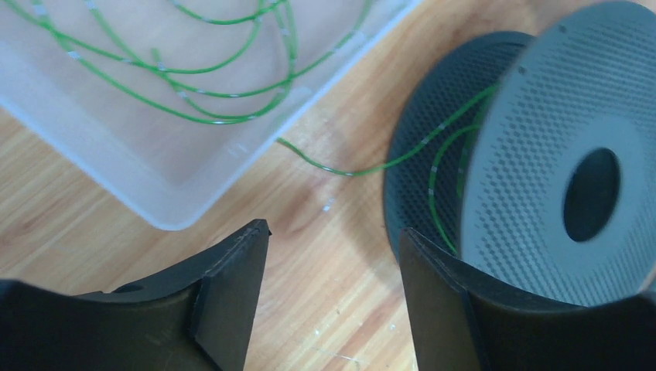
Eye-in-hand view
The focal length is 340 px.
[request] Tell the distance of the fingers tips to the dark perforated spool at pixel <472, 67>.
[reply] 14.5 cm from the fingertips.
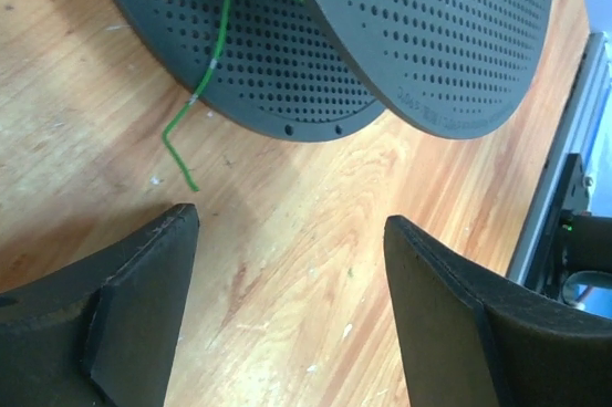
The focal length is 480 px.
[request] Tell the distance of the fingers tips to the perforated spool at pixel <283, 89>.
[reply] 5.4 cm from the fingertips.
